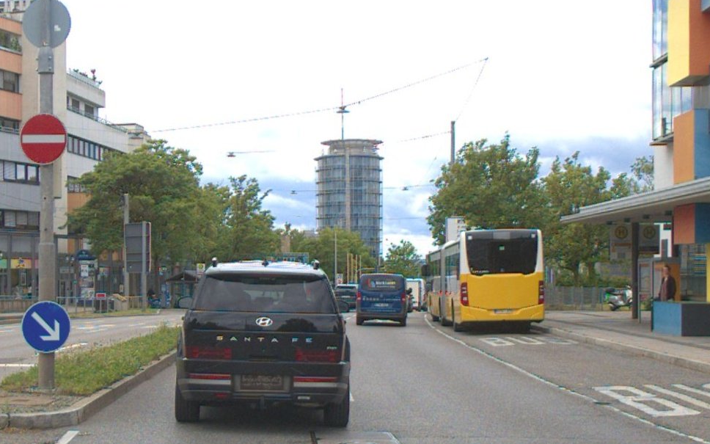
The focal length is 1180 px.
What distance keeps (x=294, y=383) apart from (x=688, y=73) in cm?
2226

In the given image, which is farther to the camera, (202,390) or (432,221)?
(432,221)

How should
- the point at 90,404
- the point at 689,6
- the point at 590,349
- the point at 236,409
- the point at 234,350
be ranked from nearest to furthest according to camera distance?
the point at 234,350 < the point at 236,409 < the point at 90,404 < the point at 590,349 < the point at 689,6

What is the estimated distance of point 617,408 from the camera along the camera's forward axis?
15.8 metres

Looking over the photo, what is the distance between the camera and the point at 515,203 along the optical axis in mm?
54739

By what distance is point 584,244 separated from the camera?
66026 millimetres

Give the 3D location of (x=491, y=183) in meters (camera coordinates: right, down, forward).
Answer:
(6.27, -1.67, 56.04)

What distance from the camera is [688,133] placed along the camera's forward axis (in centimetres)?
3166

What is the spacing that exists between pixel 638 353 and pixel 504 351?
3.25 metres

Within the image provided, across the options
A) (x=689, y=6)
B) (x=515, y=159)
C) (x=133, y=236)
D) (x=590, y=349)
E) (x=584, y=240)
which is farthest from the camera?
(x=133, y=236)

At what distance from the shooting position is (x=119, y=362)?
1710 cm

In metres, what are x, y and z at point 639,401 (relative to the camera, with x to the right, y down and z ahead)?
(3.89, 2.35, 16.66)

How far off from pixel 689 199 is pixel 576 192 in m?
36.7

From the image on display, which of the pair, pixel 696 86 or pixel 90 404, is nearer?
pixel 90 404

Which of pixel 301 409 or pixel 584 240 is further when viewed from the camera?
pixel 584 240

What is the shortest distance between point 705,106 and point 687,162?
4.62 ft

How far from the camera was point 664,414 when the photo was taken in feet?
49.7

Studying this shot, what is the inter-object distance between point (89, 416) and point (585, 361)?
1353 cm

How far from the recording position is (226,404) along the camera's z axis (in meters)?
11.5

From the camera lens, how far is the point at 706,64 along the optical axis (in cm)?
3095

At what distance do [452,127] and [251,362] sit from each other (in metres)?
62.8

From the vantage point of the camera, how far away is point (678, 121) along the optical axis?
3245 centimetres

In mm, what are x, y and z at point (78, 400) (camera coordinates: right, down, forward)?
(-3203, 1965, 13438)
